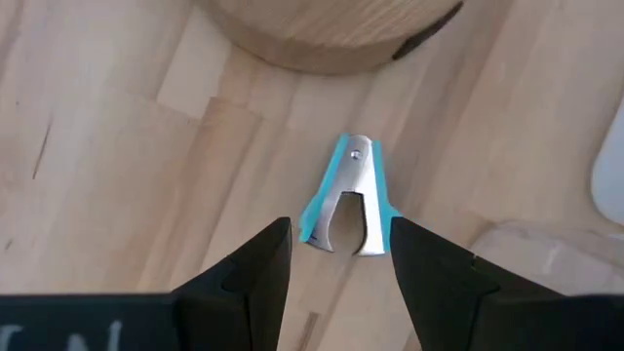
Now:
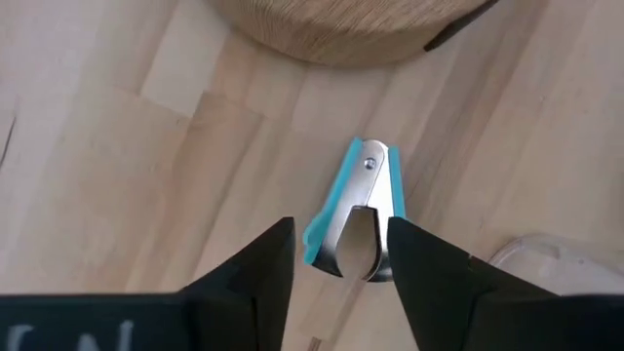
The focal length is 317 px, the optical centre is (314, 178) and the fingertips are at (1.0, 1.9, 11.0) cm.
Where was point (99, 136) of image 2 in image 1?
[121, 138]
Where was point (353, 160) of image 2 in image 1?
[341, 153]
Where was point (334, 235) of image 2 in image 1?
[326, 216]
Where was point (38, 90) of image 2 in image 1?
[68, 99]
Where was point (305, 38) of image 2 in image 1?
[290, 53]
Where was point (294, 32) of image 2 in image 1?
[283, 48]
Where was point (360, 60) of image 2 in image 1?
[339, 69]
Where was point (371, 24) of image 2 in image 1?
[342, 41]
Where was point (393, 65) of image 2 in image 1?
[373, 70]
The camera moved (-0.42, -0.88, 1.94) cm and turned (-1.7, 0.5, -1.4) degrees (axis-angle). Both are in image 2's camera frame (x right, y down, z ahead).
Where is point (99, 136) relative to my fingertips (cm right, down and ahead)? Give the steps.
Same point in image 1: (121, 138)
Lens distortion: small
Corrected for the turn = (121, 138) rotated by (1.7, -0.5, 1.4) degrees = (117, 123)
Disparity in x = 117 - 99 = 18 px
Pixels from centre = 117 - 314 = -197 px
Depth = (focal length × move right - pixels from centre × move ahead) / disparity = (317 × (-0.42) - (-197) × 1.94) / 18 = (-133.14 - (-382.18)) / 18 = 249.04 / 18 = 13.8 cm
Right of the camera = (x - centre x) × depth / focal length = (99 - 314) × 13.8 / 317 = -9.4 cm
Down from the camera = (y - centre y) × depth / focal length = (136 - 178) × 13.8 / 317 = -1.8 cm
From the fingertips = (right, down, depth) - fingertips = (-9.4, -1.8, 13.8) - (1.0, 1.9, 11.0) = (-10.4, -3.7, 2.8) cm
Between the fingers? no
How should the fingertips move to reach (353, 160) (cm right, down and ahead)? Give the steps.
Same point in image 1: (341, 153)
Lens distortion: small
Corrected for the turn = (341, 153) rotated by (1.7, -0.5, 1.4) degrees = (339, 144)
Disparity in y = 144 - 160 = -16 px
Pixels from centre = 144 - 178 = -34 px
Depth = (focal length × move down - pixels from centre × move ahead) / disparity = (317 × (-0.88) - (-34) × 1.94) / (-16) = (-278.96 - (-65.96)) / (-16) = -213 / (-16) = 13.3 cm
Right of the camera = (x - centre x) × depth / focal length = (353 - 314) × 13.3 / 317 = 1.6 cm
Down from the camera = (y - centre y) × depth / focal length = (160 - 178) × 13.3 / 317 = -0.8 cm
From the fingertips = (right, down, depth) - fingertips = (1.6, -0.8, 13.3) - (1.0, 1.9, 11.0) = (0.6, -2.7, 2.3) cm
Between the fingers? no
